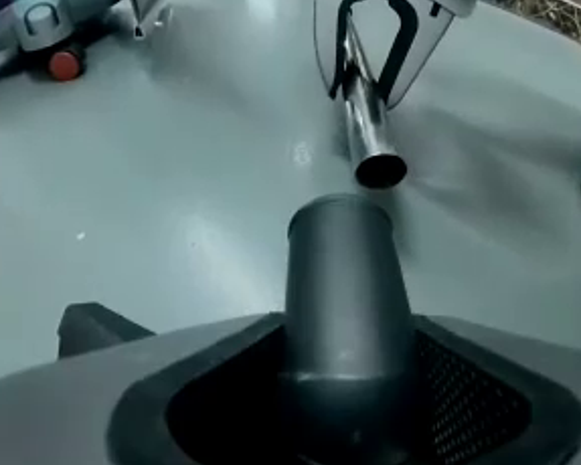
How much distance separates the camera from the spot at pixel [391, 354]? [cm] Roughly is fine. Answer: Approximately 8 cm
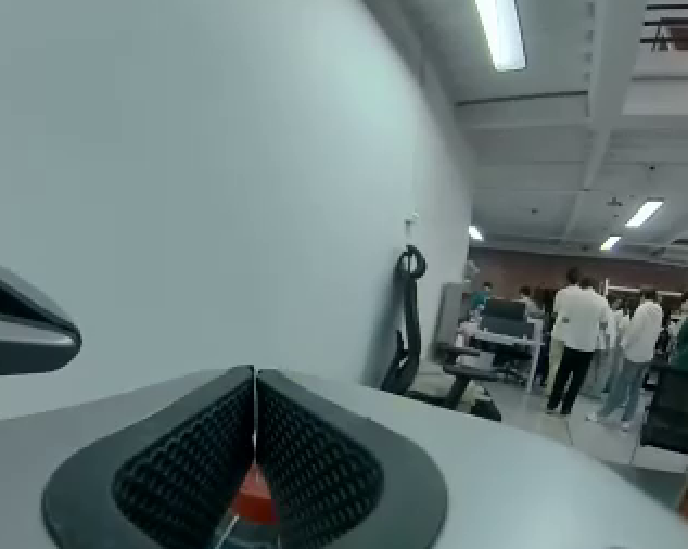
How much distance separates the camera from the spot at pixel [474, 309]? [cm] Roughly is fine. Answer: Approximately 541 cm
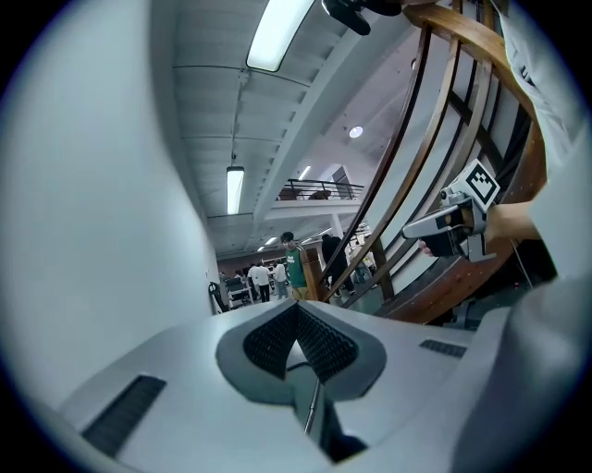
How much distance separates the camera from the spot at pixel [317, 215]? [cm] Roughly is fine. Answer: Approximately 431 cm
